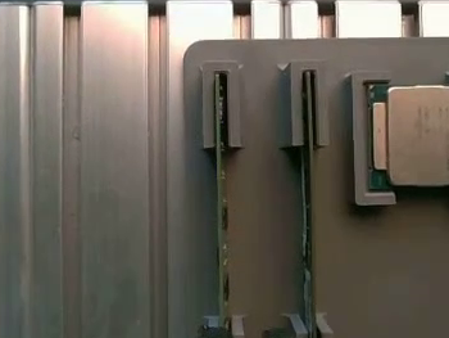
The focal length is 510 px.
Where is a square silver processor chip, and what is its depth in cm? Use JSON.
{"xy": [431, 120], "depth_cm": 21.5}
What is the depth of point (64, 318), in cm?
23.1
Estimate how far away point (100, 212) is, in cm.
23.3
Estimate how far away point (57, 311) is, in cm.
23.1
